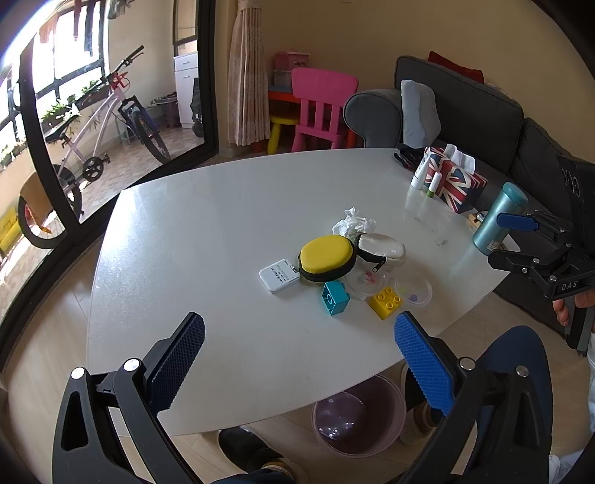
How far does the point at (298,408) lie from the point of view of this shot?
approximately 20.5cm
If I drew a straight line from the point at (415,392) to the point at (189,321), how long would it be?
approximately 71.6cm
Let me know the depth of the point at (228,238).
approximately 35.7cm
What's the camera's distance to the point at (180,423)?
approximately 17.3cm
Between the point at (180,423) and the point at (468,126), how far is it?
approximately 147.8cm
How far back from the lens is the point at (189,321)?
approximately 9.5cm
